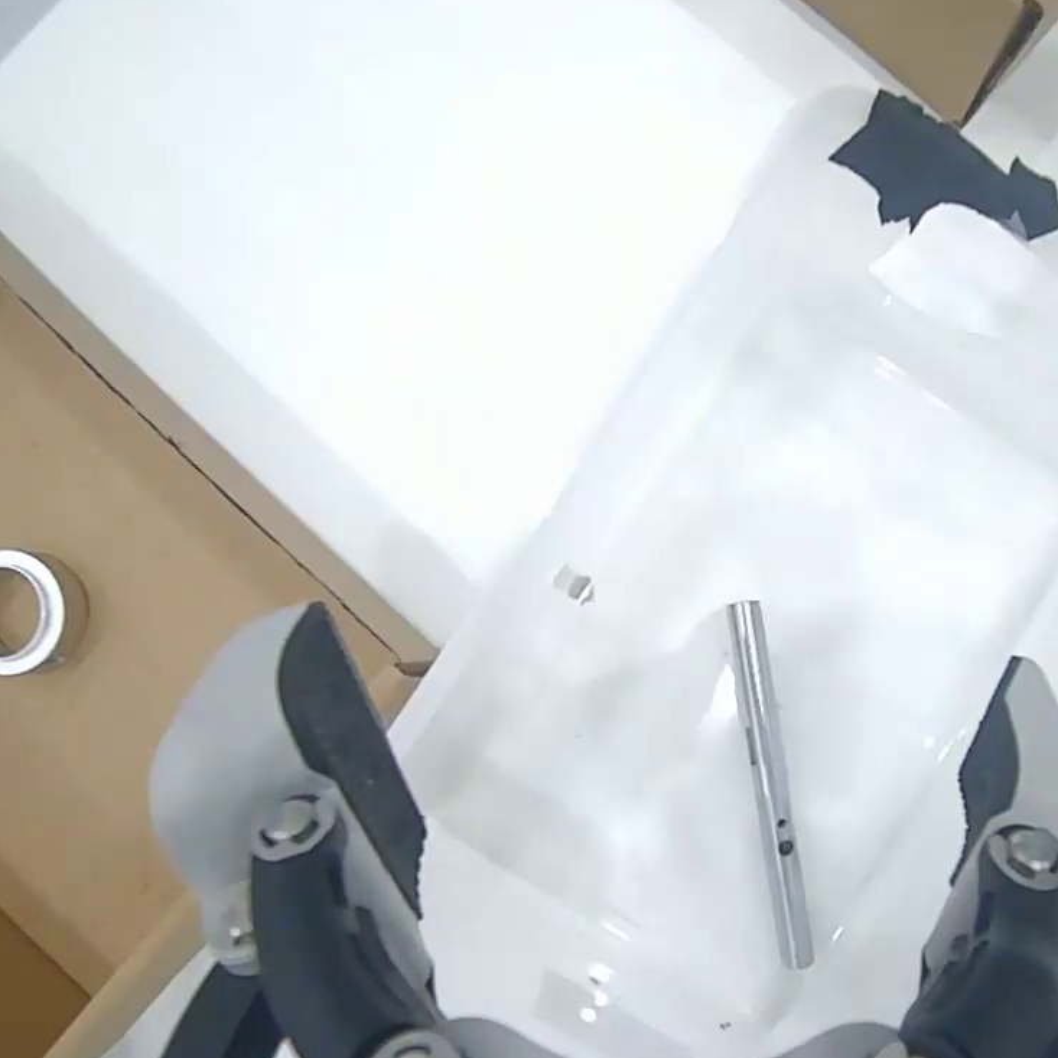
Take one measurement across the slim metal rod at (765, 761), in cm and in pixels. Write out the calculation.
Physical span ≈ 15.8 cm
Edges: (740, 603), (798, 968)
Span in the image = sqrt((798 - 740)^2 + (968 - 603)^2) = 370 px
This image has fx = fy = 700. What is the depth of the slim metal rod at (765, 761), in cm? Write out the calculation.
Depth = focal length * physical span / span in the image = 700 * 15.8 / 370 = 29.9 cm
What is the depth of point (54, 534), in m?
0.288
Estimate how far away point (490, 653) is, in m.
0.291
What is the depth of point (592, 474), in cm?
29.3
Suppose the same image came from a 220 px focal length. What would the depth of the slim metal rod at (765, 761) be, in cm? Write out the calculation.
Depth = focal length * physical span / span in the image = 220 * 15.8 / 370 = 9.4 cm
